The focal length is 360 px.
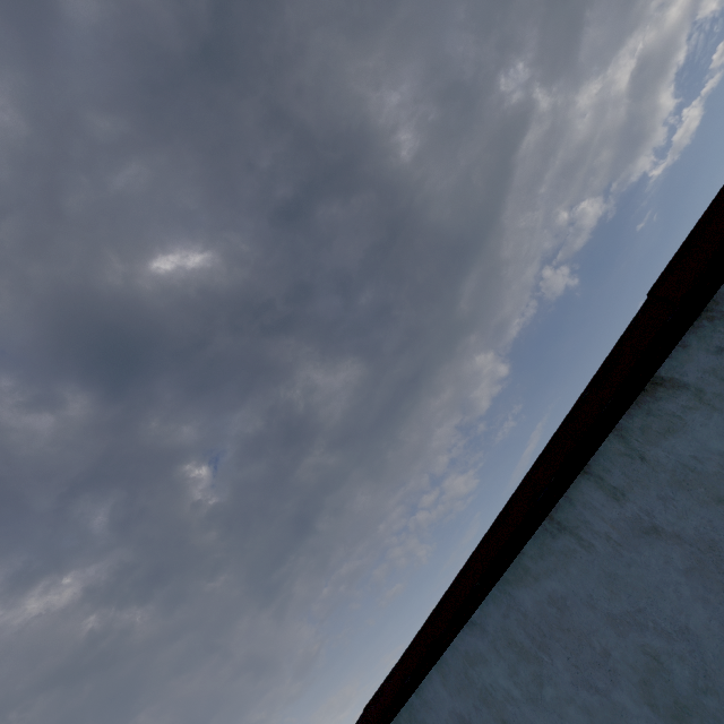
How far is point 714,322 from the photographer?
2.09m

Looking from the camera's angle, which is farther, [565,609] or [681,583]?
[565,609]

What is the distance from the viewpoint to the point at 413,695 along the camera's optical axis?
365 centimetres

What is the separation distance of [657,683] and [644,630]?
30 centimetres

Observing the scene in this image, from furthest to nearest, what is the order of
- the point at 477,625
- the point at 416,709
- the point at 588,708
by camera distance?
the point at 416,709, the point at 477,625, the point at 588,708

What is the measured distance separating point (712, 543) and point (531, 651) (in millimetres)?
1572

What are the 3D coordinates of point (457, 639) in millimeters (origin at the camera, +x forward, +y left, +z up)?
(3293, -870, -2526)

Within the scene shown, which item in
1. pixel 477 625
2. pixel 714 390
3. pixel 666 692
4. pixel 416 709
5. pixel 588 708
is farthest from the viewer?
pixel 416 709

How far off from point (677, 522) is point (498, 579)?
1371mm

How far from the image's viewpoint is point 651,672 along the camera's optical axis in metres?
2.28

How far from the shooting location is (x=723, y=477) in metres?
2.05

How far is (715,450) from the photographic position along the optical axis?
208 cm

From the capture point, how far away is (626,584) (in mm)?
2379

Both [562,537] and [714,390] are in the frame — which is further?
[562,537]

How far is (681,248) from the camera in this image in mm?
2133

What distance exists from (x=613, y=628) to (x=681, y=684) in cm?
38

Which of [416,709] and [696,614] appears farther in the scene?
[416,709]

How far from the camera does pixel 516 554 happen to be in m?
2.86

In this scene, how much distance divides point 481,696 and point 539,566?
139 cm

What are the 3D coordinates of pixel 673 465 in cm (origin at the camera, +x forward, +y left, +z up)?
(221, -191, -63)

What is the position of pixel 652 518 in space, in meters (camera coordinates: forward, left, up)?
(2.29, -1.83, -0.99)

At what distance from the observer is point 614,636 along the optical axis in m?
2.42

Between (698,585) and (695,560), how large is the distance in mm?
140
